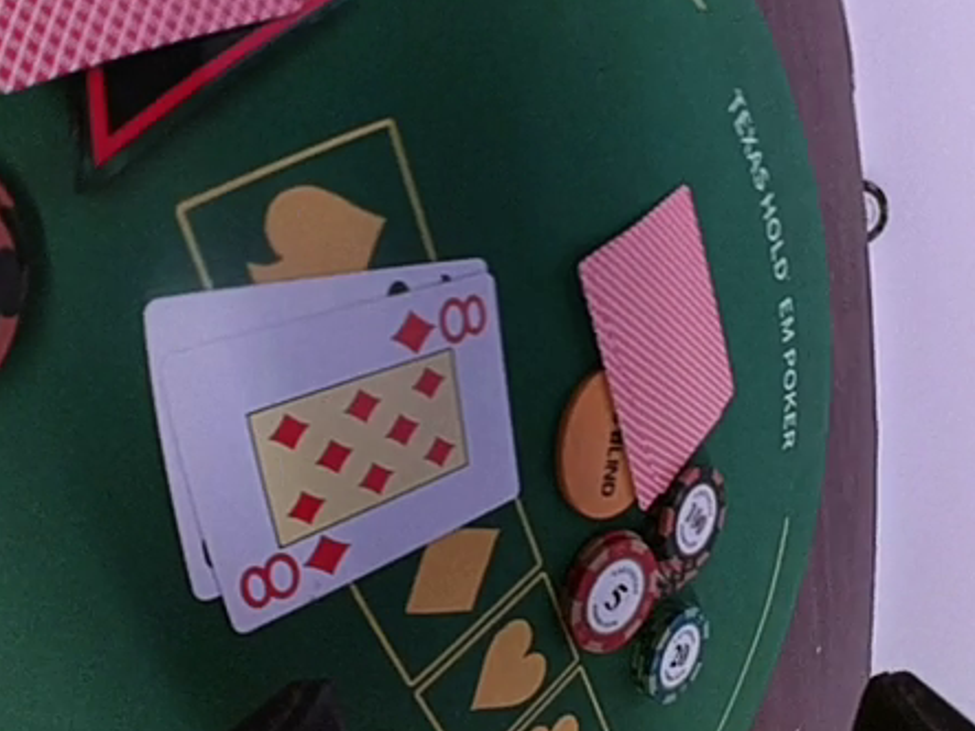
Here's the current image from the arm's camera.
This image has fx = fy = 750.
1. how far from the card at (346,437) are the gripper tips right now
9.4cm
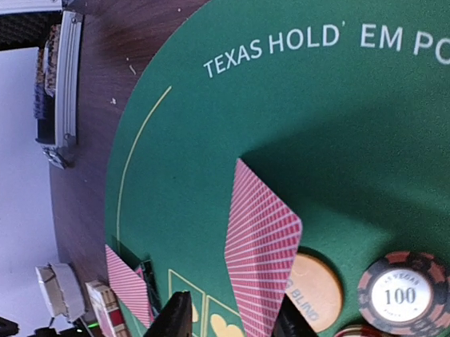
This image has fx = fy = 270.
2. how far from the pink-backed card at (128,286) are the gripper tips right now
20.2cm
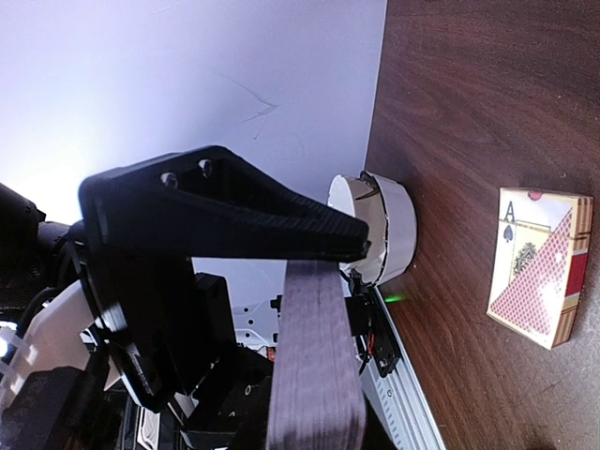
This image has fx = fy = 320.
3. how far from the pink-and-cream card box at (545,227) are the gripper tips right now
15.8cm
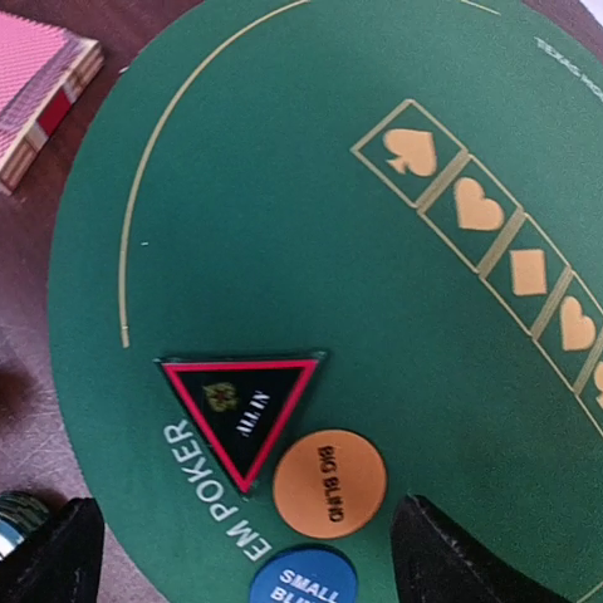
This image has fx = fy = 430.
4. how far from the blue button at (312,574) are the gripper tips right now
9.9cm
